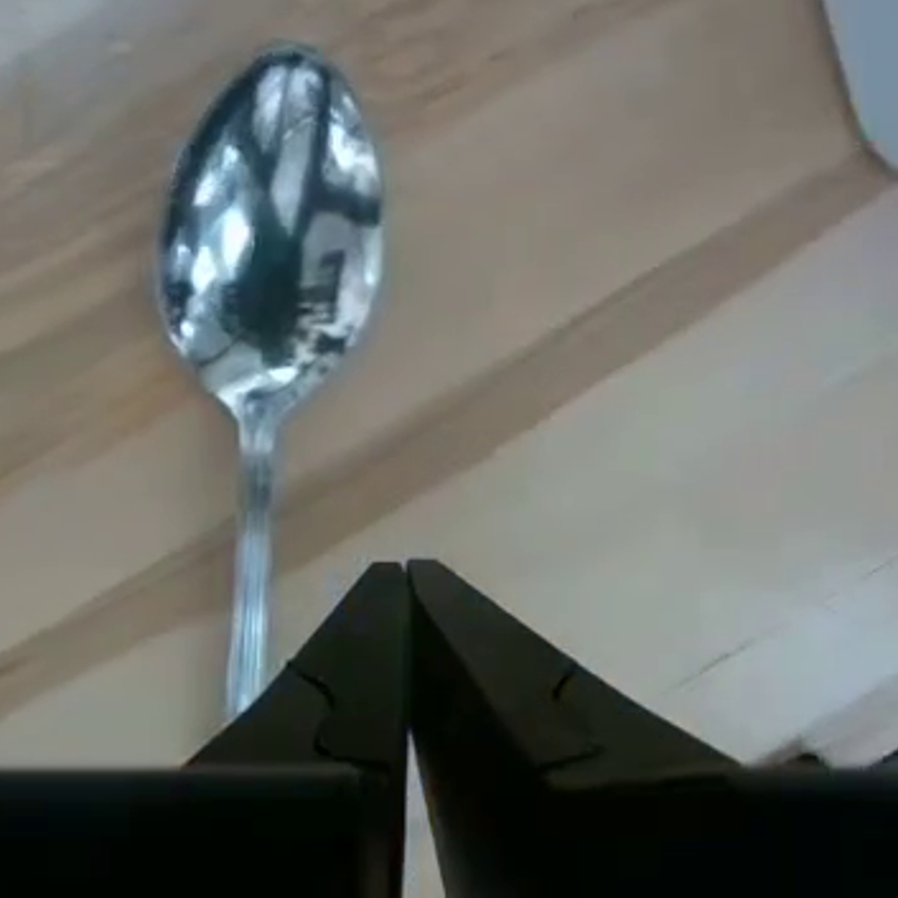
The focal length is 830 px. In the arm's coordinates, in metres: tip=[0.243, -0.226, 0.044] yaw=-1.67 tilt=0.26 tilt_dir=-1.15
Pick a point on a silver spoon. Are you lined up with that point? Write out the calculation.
Silver spoon: at (270, 217)
Going straight down, the gripper lands at: (323, 479)
Offset right in the picture ~ -0.011 m
Offset up in the picture ~ 0.050 m
Picture right, in the arm's axes = (cos(yaw), sin(yaw)) = (cos(-1.67), sin(-1.67)) = (-0.099, -0.995)
Picture up, in the arm's axes = (-sin(yaw), cos(yaw)) = (0.995, -0.099)
Move = offset right * picture right + offset up * picture up = -0.011 * (-0.099, -0.995) + 0.050 * (0.995, -0.099) = (0.051, 0.006) m
Target = tip + move = (0.243, -0.226) + (0.051, 0.006) = (0.294, -0.220) m
Length of the move = sqrt(0.051**2 + 0.006**2) = 0.051 m
Lined up (within 0.02 m)? 0.051 >= 0.02, so no
